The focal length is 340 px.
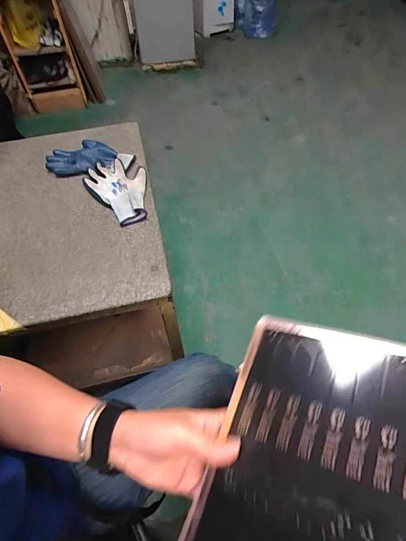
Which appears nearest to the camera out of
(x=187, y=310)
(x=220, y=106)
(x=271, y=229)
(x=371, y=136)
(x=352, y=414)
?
(x=352, y=414)

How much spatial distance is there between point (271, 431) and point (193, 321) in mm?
835

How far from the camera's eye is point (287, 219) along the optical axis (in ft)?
4.89

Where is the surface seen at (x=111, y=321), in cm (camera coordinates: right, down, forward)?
(-27.2, 15.1, 100.1)

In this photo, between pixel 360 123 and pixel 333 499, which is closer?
pixel 333 499

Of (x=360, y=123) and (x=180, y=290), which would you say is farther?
(x=360, y=123)

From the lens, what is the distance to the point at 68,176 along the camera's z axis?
822mm

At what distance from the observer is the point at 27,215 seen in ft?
2.44

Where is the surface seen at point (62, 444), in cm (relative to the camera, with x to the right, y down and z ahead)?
(-14.1, 17.5, 34.0)

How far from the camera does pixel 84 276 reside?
0.65 metres

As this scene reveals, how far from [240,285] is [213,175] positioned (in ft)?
1.93

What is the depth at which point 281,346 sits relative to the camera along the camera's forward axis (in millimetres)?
346

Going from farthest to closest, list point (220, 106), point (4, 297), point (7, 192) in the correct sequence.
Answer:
point (220, 106) → point (7, 192) → point (4, 297)

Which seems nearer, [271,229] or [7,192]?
[7,192]

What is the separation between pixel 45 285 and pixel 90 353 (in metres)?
0.37

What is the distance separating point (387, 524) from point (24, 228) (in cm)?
75.6

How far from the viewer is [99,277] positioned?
648 mm

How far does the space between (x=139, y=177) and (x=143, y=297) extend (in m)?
0.33

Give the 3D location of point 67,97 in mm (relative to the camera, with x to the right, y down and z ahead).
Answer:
(-759, -972, 1898)

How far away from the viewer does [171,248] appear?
4.533 ft

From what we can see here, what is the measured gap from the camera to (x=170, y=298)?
65.0cm

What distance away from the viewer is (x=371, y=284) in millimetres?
1264

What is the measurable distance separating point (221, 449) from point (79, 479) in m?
0.29
